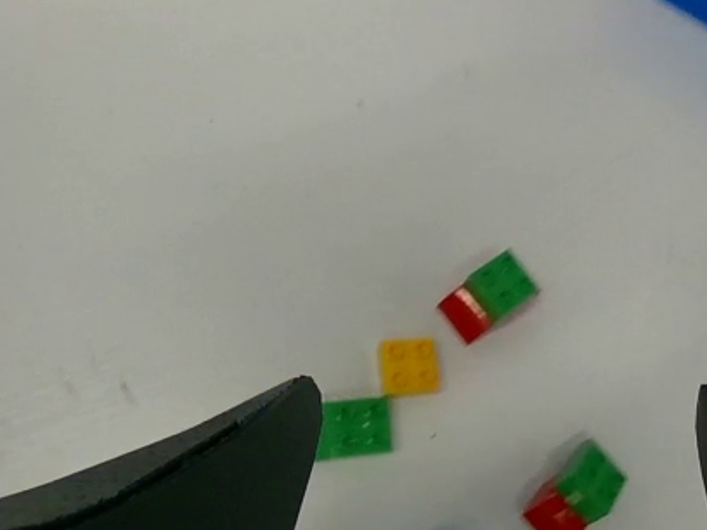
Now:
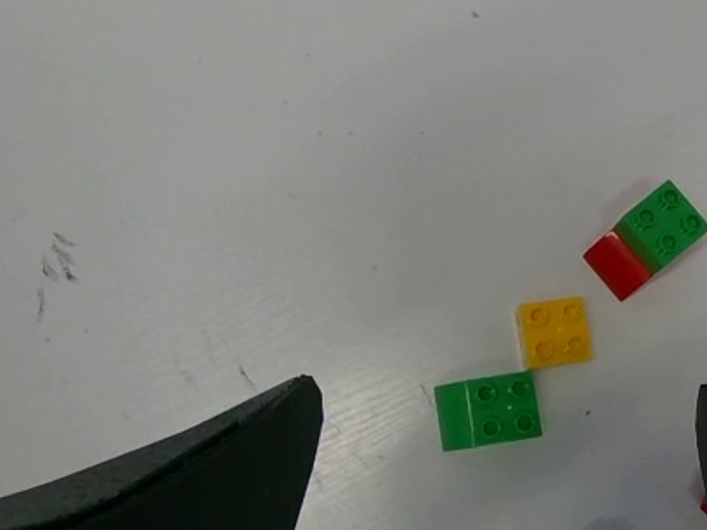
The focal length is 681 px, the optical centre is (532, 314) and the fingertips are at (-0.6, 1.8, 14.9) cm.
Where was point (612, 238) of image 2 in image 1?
[462, 292]
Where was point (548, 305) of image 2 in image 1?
[404, 343]
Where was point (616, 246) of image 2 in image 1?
[464, 299]
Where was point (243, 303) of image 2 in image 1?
[131, 326]
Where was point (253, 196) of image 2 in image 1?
[150, 234]
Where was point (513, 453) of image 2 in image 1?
[367, 466]
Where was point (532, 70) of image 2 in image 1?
[405, 153]
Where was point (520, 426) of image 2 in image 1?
[375, 443]
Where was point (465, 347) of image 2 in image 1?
[330, 374]
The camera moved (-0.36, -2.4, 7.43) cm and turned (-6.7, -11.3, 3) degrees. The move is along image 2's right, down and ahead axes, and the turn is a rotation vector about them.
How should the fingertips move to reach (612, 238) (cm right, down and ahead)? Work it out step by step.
In image 1: (462, 292)
Lens distortion: small
Without the rotation = (462, 292) rotated by (6.7, 11.3, -3) degrees = (594, 212)
Disparity in y = 212 - 238 = -26 px
Pixels from centre = 212 - 314 = -102 px
Depth = (focal length * move down - pixels from centre * move ahead) / disparity = (681 * (-2.4) - (-102) * 7.43) / (-26) = (-1634.4 - (-757.86)) / (-26) = -876.54 / (-26) = 33.7 cm
Right of the camera = (x - centre x) * depth / focal length = (612 - 532) * 33.7 / 681 = 4.0 cm
Down from the camera = (y - centre y) * depth / focal length = (238 - 314) * 33.7 / 681 = -3.8 cm
From the fingertips = (right, down, depth) - fingertips = (4.0, -3.8, 33.7) - (-0.6, 1.8, 14.9) = (4.6, -5.6, 18.8) cm
Between the fingers? no
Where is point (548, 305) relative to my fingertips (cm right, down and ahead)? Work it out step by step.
In image 1: (404, 343)
Lens distortion: small
Without the rotation = (404, 343) rotated by (6.7, 11.3, -3) degrees = (539, 266)
Disparity in y = 266 - 305 = -39 px
Pixels from centre = 266 - 314 = -48 px
Depth = (focal length * move down - pixels from centre * move ahead) / disparity = (681 * (-2.4) - (-48) * 7.43) / (-39) = (-1634.4 - (-356.64)) / (-39) = -1277.76 / (-39) = 32.8 cm
Right of the camera = (x - centre x) * depth / focal length = (548 - 532) * 32.8 / 681 = 0.8 cm
Down from the camera = (y - centre y) * depth / focal length = (305 - 314) * 32.8 / 681 = -0.4 cm
From the fingertips = (right, down, depth) - fingertips = (0.8, -0.4, 32.8) - (-0.6, 1.8, 14.9) = (1.4, -2.2, 17.9) cm
Between the fingers? no
